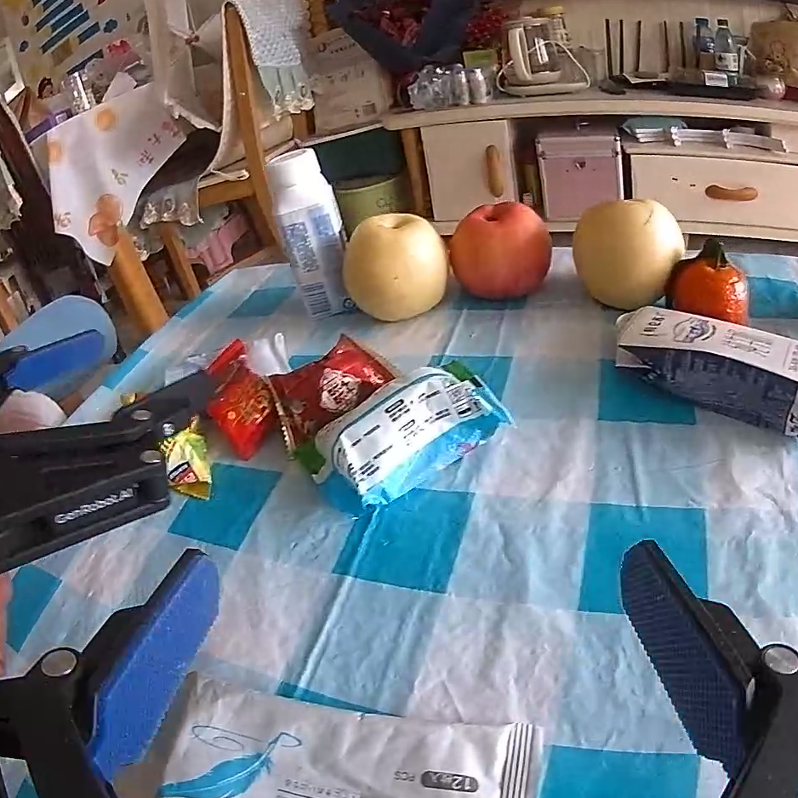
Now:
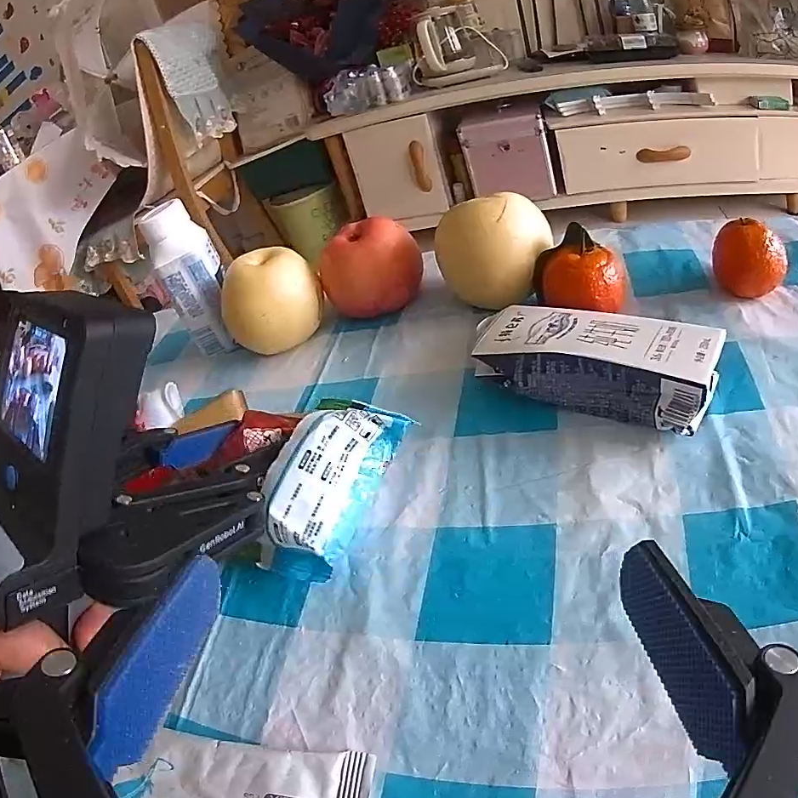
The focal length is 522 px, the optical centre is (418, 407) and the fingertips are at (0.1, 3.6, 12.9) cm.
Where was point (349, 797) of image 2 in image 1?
[516, 773]
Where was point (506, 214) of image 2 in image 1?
[653, 219]
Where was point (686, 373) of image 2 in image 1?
out of view
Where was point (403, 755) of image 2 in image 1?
[570, 726]
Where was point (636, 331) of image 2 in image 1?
[771, 343]
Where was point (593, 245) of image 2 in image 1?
[726, 262]
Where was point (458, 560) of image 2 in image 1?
[615, 535]
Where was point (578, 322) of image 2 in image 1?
[717, 328]
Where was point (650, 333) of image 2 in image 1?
[783, 347]
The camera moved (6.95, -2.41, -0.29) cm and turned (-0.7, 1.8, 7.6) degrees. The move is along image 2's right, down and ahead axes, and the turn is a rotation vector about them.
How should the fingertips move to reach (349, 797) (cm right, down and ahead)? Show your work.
Same point in image 1: (516, 773)
Lens distortion: too large to triangulate
Depth by eye ≈ 14.8 cm
Right of the camera ≈ -2.5 cm
Down from the camera ≈ 14.0 cm
From the fingertips = (right, down, depth) − fingertips = (-2.5, 14.0, 14.8) − (0.1, 3.6, 12.9) = (-2.6, 10.4, 1.9) cm
Is that point where the fingertips would close? no
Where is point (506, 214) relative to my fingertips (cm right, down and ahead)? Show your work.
Same point in image 1: (653, 219)
Lens distortion: too large to triangulate
Depth by eye ≈ 30.2 cm
Right of the camera ≈ 5.4 cm
Down from the camera ≈ -11.8 cm
From the fingertips = (right, down, depth) − fingertips = (5.4, -11.8, 30.2) − (0.1, 3.6, 12.9) = (5.3, -15.4, 17.3) cm
Is that point where the fingertips would close? no
